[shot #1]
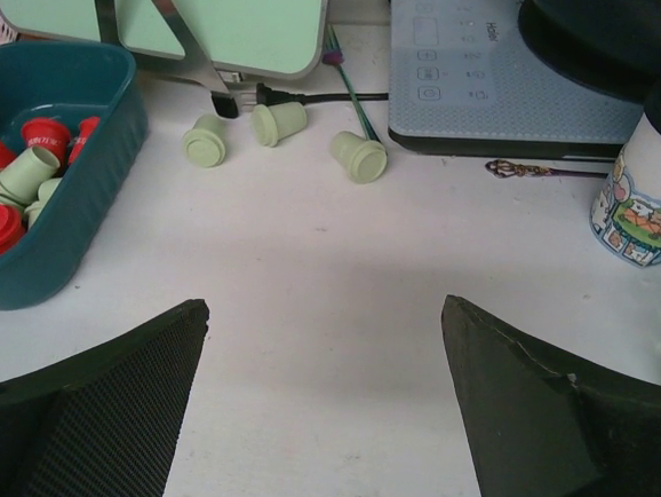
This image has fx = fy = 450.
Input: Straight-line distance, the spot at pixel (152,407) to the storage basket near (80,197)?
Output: Approx. 258 mm
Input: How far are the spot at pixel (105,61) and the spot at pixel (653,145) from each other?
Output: Approx. 419 mm
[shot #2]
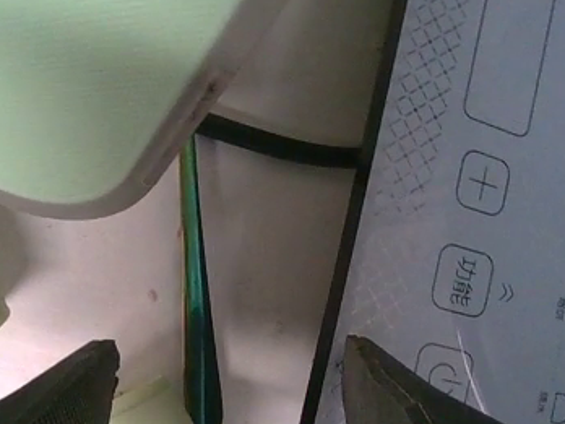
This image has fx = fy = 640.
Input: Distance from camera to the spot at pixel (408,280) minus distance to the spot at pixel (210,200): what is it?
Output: Approx. -31 mm
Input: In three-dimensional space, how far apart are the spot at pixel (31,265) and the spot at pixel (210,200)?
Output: Approx. 53 mm
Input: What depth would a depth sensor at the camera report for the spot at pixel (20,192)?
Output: Approx. 123 mm
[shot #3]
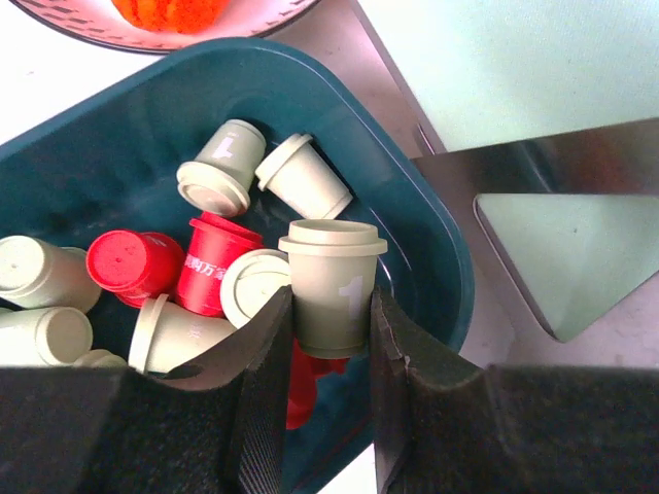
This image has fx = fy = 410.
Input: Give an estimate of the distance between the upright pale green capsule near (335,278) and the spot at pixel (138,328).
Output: Approx. 85 mm
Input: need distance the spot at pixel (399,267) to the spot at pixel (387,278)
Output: Approx. 8 mm
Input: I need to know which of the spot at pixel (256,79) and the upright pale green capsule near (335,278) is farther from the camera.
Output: The spot at pixel (256,79)
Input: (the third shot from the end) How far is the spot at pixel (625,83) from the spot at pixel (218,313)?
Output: Approx. 347 mm
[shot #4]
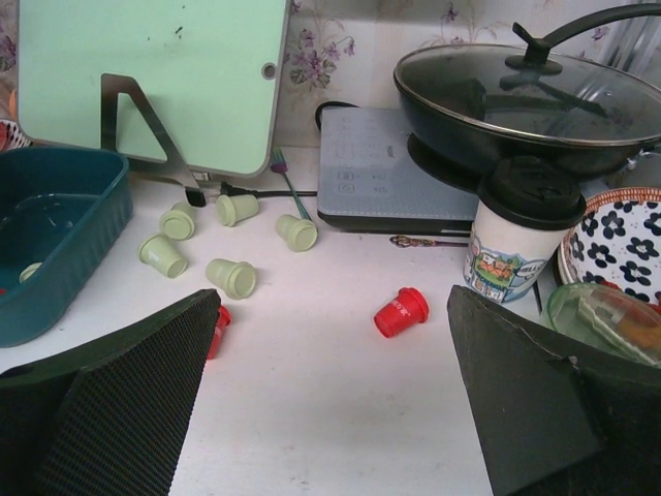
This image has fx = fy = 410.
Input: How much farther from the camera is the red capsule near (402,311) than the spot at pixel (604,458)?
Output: Approx. 290 mm
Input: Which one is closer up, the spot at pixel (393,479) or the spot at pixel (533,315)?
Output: The spot at pixel (393,479)
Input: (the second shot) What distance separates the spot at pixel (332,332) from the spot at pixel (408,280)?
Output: Approx. 22 mm
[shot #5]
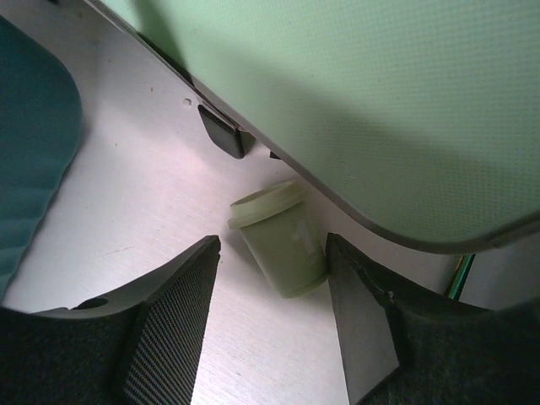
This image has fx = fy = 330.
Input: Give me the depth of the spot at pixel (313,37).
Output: Approx. 64 mm
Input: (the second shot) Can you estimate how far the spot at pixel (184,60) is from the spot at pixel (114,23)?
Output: Approx. 11 mm
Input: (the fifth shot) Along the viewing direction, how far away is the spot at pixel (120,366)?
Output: Approx. 61 mm
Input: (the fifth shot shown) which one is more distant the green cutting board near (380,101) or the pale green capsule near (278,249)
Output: The pale green capsule
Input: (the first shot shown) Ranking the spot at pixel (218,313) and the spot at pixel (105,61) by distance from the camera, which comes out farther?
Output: The spot at pixel (105,61)
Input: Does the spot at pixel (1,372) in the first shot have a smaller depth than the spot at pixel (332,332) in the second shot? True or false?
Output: False
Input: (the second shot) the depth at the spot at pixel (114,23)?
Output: Approx. 88 mm
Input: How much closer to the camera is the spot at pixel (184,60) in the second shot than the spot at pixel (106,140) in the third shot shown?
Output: 66 mm
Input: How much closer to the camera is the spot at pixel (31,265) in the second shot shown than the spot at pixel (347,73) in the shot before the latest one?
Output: 443 mm
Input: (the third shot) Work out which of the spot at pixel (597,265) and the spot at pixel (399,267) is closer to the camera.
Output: The spot at pixel (597,265)
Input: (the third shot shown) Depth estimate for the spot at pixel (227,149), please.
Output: Approx. 177 mm
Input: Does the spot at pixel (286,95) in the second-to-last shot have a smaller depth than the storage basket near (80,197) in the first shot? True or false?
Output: False
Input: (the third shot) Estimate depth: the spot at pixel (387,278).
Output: Approx. 196 mm
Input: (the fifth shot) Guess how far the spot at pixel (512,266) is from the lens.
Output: Approx. 136 mm
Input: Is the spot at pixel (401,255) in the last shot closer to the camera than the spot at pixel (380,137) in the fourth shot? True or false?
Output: True
